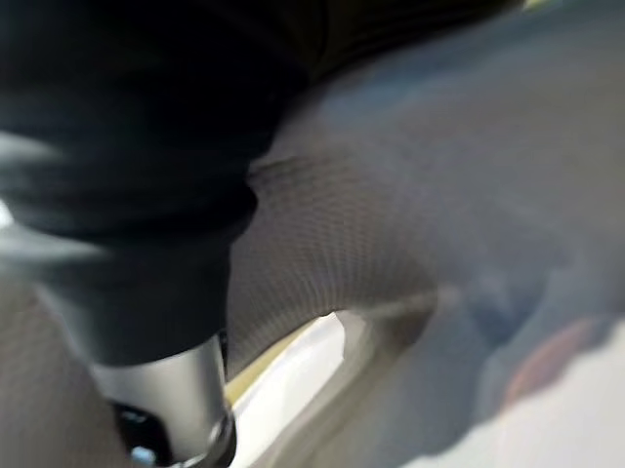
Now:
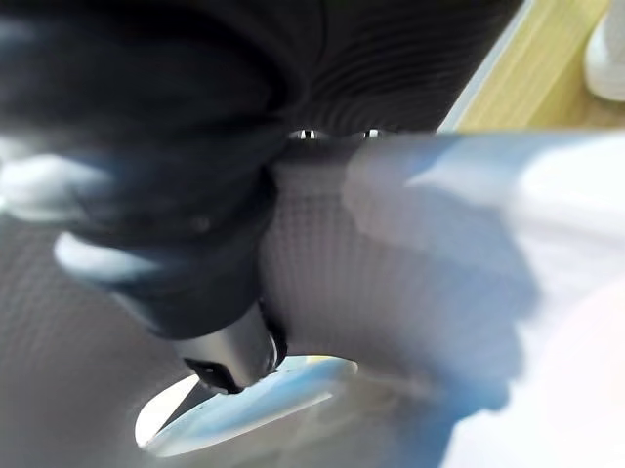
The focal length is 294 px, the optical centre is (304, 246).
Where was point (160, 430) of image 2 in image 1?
out of view
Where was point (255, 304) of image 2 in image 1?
on the gripper
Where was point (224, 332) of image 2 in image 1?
moved
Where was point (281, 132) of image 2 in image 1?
moved
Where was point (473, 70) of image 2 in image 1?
out of view
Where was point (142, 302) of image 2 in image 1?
on the gripper
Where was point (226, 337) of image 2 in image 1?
moved
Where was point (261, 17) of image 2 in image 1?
on the gripper
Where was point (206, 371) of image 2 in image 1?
on the gripper
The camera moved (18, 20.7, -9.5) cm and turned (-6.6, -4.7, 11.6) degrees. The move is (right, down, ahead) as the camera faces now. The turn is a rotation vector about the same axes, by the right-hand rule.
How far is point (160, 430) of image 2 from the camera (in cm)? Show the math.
Match in image 1: out of view, so can't triangulate
Estimated depth ≈ 6.9 cm
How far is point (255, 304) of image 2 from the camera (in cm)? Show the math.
Match in image 1: it moves with the camera, so can't triangulate
Estimated depth ≈ 6.1 cm
